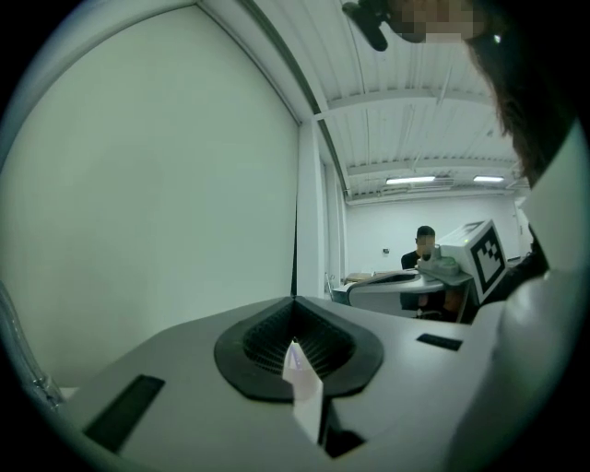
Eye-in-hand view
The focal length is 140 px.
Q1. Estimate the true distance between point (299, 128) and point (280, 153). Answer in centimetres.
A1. Close to 69.9 cm.

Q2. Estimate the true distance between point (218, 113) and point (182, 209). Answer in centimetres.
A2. Close to 48.6 cm.

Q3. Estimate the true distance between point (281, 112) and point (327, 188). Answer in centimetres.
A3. Close to 140.9 cm.

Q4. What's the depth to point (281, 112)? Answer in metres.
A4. Close to 1.051 m.

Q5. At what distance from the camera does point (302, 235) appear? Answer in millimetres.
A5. The camera is 1210 mm from point (302, 235).

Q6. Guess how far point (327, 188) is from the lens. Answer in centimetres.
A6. I'd say 222.7 cm.

